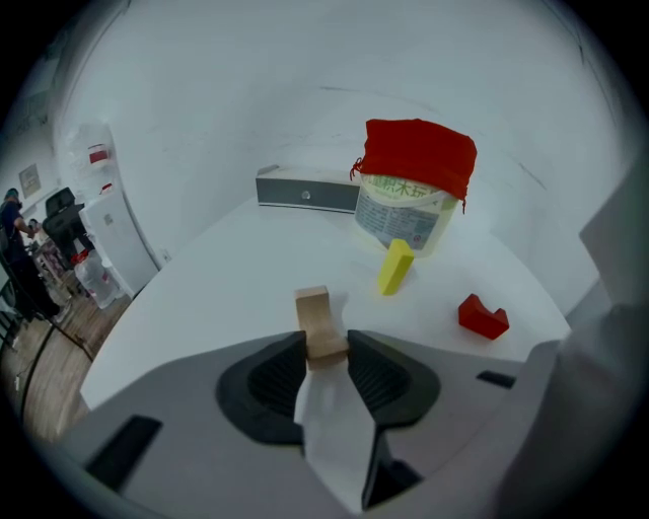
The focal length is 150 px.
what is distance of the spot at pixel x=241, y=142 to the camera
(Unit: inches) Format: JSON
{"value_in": 14.7}
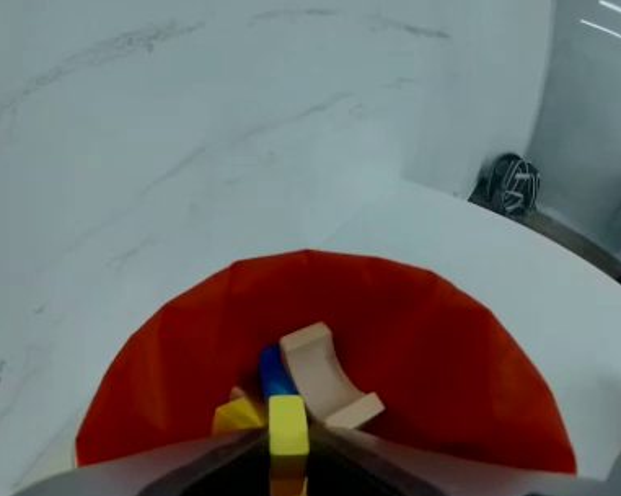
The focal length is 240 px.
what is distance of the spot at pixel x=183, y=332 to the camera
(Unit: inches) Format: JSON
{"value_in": 3.9}
